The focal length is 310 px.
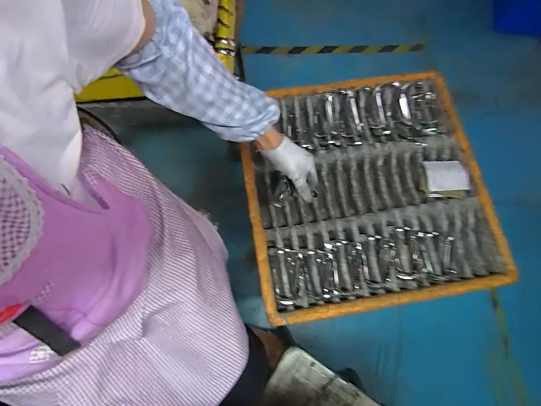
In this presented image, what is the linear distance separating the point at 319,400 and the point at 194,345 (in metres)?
0.398

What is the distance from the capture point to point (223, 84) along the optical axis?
17.39 inches

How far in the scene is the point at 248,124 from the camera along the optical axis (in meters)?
0.462

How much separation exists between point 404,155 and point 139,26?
2.101 feet

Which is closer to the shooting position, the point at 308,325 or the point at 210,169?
the point at 308,325

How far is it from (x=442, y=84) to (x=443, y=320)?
1011 millimetres

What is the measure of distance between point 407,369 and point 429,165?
949 mm

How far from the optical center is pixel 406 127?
2.621 ft

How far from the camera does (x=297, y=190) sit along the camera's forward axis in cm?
52.5

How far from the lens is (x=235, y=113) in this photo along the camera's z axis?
45.4 centimetres

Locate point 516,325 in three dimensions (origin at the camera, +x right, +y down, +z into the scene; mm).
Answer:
(970, 486, 1214)

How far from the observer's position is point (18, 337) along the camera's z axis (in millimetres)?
348

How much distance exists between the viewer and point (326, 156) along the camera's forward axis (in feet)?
2.388

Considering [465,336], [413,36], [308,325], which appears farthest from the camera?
[413,36]

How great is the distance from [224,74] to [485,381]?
4.815ft

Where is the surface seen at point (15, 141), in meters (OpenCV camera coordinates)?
(-0.162, -0.039, 0.195)

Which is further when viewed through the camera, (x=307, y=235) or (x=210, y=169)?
(x=210, y=169)

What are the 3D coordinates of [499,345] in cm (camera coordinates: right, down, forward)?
(91.2, 57.1, 122.6)

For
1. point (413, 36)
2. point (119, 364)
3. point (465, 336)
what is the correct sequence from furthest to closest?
1. point (413, 36)
2. point (465, 336)
3. point (119, 364)

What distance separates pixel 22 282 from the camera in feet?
0.858

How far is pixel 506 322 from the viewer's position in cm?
123.3

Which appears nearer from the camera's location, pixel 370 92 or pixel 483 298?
pixel 370 92

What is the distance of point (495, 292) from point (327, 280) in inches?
39.86
